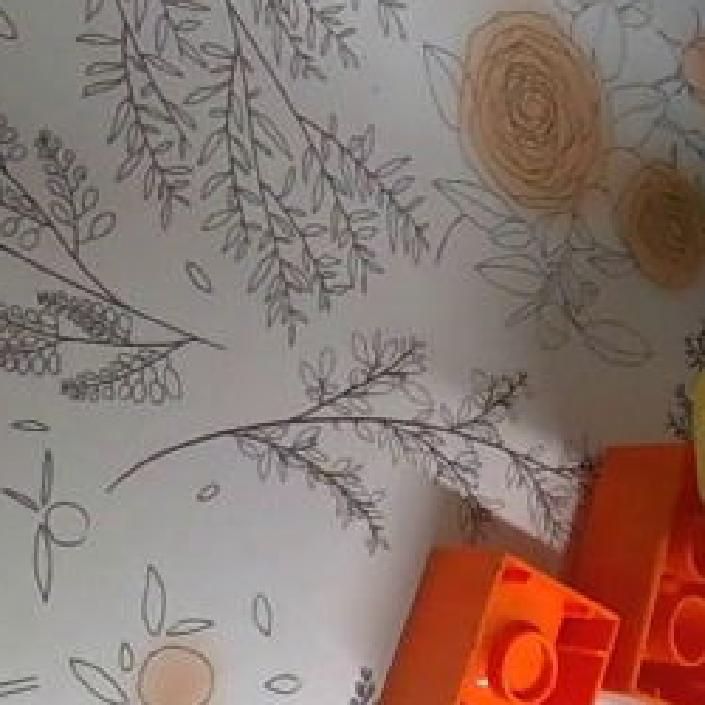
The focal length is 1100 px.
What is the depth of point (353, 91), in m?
0.19
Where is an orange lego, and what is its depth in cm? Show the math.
Position in the image: (500, 661)
Edge pixels: (408, 618), (598, 691)
Size in pixels = sqrt((598 - 408)**2 + (691 - 618)**2) = 204 px
Physical size ~ 3.7 cm
Distance = focal length * physical size / size in pixels = 1100 * 3.7 / 204 = 20.0 cm
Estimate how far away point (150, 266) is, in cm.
16.9
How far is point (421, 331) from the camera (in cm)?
19.8
